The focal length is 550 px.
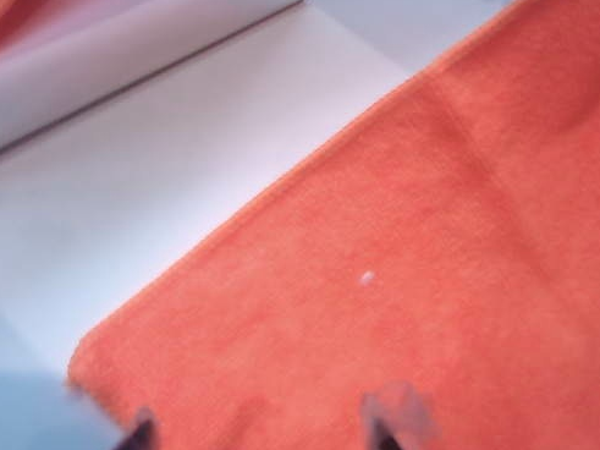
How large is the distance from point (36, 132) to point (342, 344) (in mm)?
132

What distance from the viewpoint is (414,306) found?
0.700ft

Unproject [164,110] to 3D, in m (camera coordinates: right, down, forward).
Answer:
(-0.055, -0.047, 0.229)

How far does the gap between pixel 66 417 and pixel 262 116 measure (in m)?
0.139

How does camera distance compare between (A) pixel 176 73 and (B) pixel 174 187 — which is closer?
(B) pixel 174 187

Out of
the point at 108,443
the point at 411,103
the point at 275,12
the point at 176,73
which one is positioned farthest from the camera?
the point at 275,12

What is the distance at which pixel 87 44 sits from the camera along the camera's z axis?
7.47 inches

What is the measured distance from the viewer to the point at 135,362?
17.9 centimetres

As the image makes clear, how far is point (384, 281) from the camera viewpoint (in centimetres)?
21.4

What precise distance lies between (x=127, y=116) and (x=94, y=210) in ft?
0.145

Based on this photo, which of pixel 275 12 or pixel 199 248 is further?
pixel 275 12

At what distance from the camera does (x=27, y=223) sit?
0.626ft

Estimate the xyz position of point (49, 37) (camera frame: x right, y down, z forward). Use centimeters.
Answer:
(-7.9, -5.9, 17.7)

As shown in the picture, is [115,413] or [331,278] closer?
[115,413]

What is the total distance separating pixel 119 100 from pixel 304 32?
10.2cm

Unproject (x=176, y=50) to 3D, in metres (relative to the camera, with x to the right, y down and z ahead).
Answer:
(-0.050, -0.071, 0.227)

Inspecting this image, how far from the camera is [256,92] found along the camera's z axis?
248 millimetres

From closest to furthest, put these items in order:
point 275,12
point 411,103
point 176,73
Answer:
point 411,103 < point 176,73 < point 275,12

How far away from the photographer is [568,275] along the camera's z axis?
0.239m

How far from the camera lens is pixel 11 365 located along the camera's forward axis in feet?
0.557

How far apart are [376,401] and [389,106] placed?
103 millimetres

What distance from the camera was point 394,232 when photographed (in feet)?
0.710

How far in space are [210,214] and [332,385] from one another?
78 millimetres
